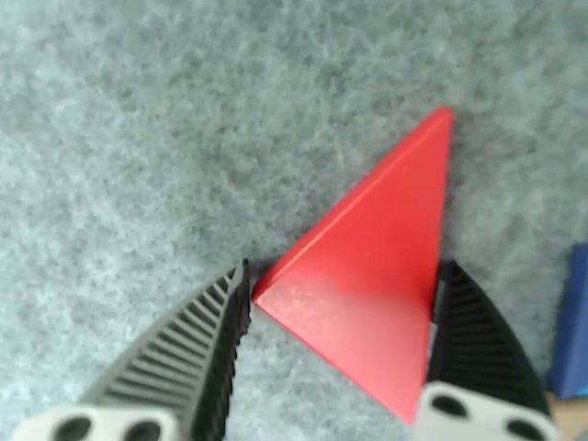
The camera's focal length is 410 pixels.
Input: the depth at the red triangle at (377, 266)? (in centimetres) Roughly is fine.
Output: Around 11 cm.
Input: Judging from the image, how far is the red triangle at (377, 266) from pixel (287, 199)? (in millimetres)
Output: Estimated: 29 mm.
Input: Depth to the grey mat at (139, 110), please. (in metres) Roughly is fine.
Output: About 0.10 m from the camera.
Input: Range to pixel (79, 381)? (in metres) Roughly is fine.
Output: I'd say 0.13 m.
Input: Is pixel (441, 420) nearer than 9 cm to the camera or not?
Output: yes
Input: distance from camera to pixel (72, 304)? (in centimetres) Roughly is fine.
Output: 12 cm.
